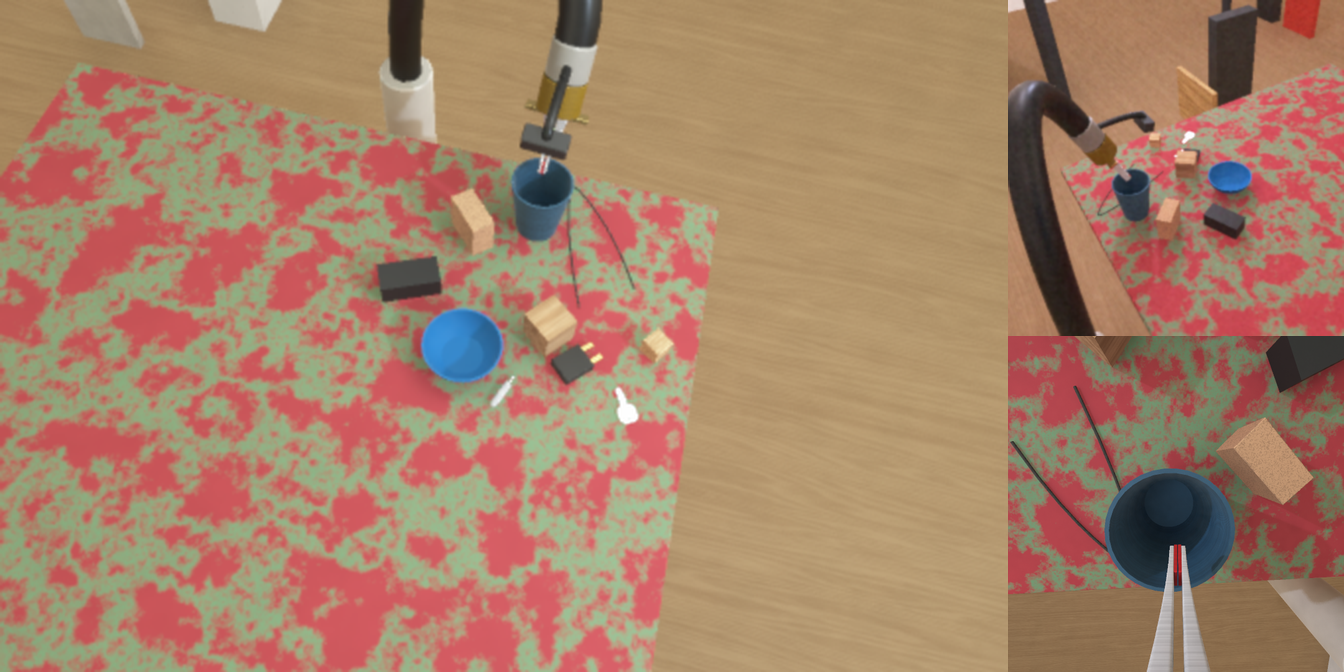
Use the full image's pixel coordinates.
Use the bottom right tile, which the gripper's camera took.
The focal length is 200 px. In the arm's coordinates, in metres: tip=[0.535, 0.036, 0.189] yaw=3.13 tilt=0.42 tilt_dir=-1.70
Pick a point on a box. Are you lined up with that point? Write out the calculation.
Box: at (1264, 462)
Spot straight below the gripper: (1172, 508)
Error right in the picture ≈ 0.078 m
Error up in the picture ≈ 0.053 m
Picture right, in the arm's axes = (cos(yaw), sin(yaw)) = (cos(3.13), sin(3.13)) = (-1.000, 0.012)
Picture up, in the arm's axes = (-sin(yaw), cos(yaw)) = (-0.012, -1.000)
Move = error right * picture right + error up * picture up = 0.078 * (-1.000, 0.012) + 0.053 * (-0.012, -1.000) = (-0.079, -0.052) m
New position = tip + move = (0.535, 0.036) + (-0.079, -0.052) = (0.456, -0.016) m
Length of the move = sqrt((-0.079)^2 + (-0.052)^2) = 0.095 m
Lined up (within 0.02 m)? 0.095 >= 0.02, so no
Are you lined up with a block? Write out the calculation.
Block: at (1311, 355)
Spot straight below the gripper: (1172, 508)
Error right in the picture ≈ 0.127 m
Error up in the picture ≈ 0.145 m
Picture right, in the arm's axes = (cos(yaw), sin(yaw)) = (cos(3.13), sin(3.13)) = (-1.000, 0.012)
Picture up, in the arm's axes = (-sin(yaw), cos(yaw)) = (-0.012, -1.000)
Move = error right * picture right + error up * picture up = 0.127 * (-1.000, 0.012) + 0.145 * (-0.012, -1.000) = (-0.129, -0.143) m
New position = tip + move = (0.535, 0.036) + (-0.129, -0.143) = (0.406, -0.107) m
Length of the move = sqrt((-0.129)^2 + (-0.143)^2) = 0.193 m
Lined up (within 0.02 m)? 0.193 >= 0.02, so no
